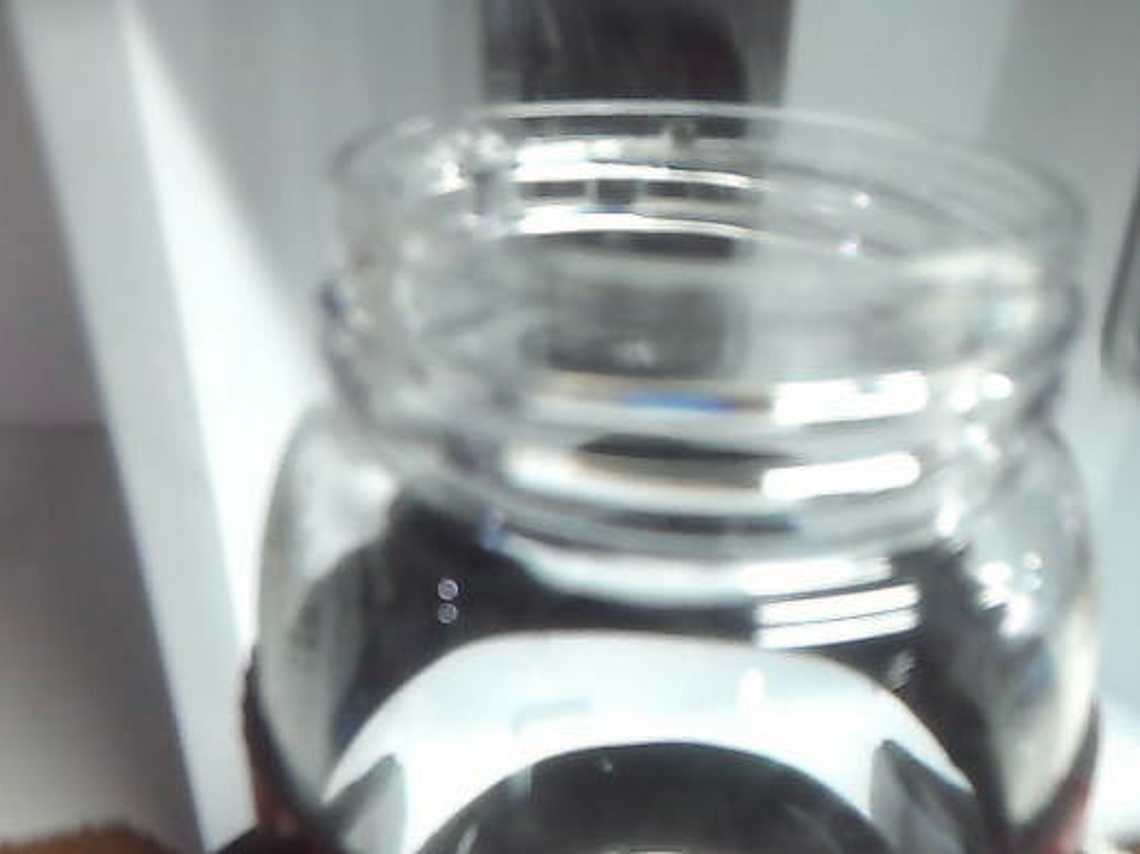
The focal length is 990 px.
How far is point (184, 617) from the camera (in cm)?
15.6
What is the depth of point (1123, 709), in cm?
27.0
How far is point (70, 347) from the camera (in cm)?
40.7
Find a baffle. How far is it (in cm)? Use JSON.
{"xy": [626, 51], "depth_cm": 12.3}
